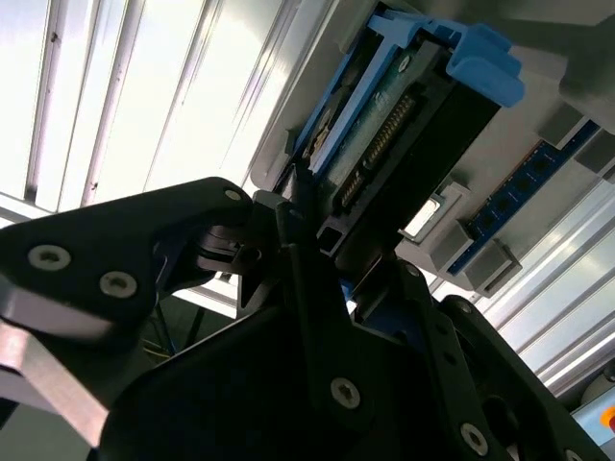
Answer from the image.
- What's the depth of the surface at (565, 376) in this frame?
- 38.0 centimeters
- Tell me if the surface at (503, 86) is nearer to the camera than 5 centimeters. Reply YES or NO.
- NO
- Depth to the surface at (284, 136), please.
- 24.9 centimeters
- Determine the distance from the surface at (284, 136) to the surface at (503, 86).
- 17.4 centimeters
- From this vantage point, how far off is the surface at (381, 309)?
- 11.5 centimeters
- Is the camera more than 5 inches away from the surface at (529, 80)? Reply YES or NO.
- YES
